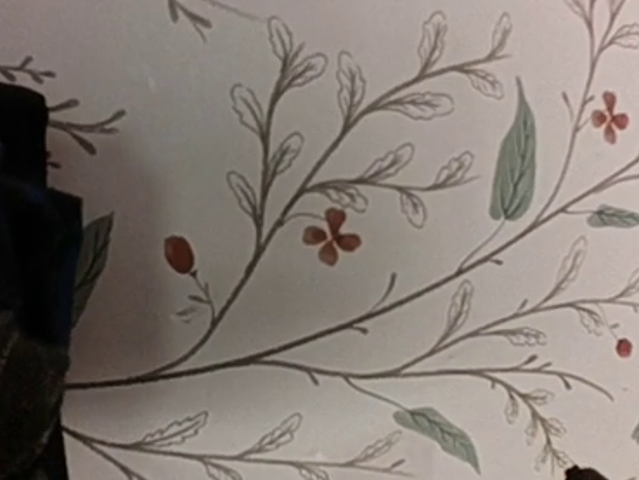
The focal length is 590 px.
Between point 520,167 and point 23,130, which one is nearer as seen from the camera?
point 23,130

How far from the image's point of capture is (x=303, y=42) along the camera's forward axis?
0.121 meters

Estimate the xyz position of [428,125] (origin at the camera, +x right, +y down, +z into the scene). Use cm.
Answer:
(2.5, -2.6, 13.2)

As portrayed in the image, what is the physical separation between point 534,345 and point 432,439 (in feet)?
0.121

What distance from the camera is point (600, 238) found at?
15.3cm

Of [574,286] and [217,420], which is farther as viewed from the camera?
[574,286]

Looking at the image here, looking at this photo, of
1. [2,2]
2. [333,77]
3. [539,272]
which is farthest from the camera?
[539,272]

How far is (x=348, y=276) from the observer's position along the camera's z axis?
13.1cm

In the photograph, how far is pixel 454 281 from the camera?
0.139 m

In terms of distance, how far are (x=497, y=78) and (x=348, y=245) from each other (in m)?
0.055

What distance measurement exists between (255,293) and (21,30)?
2.90 inches

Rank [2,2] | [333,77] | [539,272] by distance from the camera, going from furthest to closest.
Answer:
1. [539,272]
2. [333,77]
3. [2,2]

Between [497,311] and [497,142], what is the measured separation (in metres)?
0.042

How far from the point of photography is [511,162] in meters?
0.140

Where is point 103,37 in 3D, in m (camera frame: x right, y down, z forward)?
(-0.043, -0.040, 0.108)

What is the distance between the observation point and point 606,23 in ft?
0.475

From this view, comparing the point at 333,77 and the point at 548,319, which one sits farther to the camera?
the point at 548,319

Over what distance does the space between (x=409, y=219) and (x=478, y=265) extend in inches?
0.90

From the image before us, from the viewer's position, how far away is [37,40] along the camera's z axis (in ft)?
0.341

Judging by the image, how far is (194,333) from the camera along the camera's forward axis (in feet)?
0.401

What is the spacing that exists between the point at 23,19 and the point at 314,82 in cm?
6.2

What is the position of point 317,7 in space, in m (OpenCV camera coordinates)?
(0.000, -0.050, 0.120)

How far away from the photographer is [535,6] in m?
0.137
